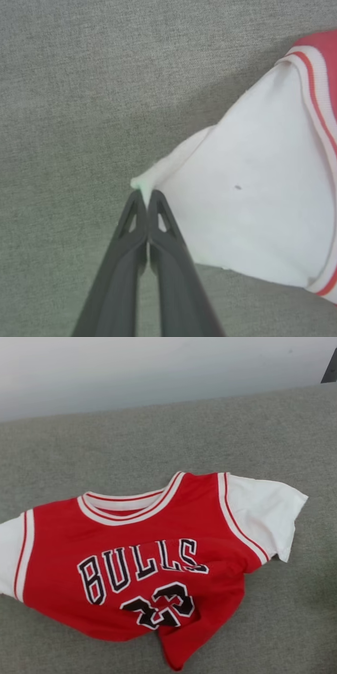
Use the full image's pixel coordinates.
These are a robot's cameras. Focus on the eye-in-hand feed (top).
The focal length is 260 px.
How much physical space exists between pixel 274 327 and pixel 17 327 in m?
0.154

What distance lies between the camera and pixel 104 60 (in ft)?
0.524

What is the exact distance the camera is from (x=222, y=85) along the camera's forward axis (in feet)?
0.535

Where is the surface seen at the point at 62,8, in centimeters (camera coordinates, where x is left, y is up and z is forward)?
(7.0, 10.6, 16.2)

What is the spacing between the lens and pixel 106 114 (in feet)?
0.516

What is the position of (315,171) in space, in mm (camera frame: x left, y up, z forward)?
(-86, -2, 157)

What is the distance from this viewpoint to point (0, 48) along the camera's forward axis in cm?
15.7

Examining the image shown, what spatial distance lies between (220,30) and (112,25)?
0.069 m

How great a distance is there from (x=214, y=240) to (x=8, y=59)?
0.169 meters

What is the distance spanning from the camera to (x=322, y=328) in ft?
0.552

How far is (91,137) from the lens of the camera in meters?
0.156

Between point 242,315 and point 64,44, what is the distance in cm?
20.1

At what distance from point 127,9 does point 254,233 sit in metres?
0.160

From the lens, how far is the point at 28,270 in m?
0.151

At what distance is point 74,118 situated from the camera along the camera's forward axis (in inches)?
6.14

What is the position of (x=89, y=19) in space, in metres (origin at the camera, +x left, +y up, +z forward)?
(0.052, 0.098, 0.162)

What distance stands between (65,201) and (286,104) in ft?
0.467

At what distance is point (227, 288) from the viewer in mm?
161
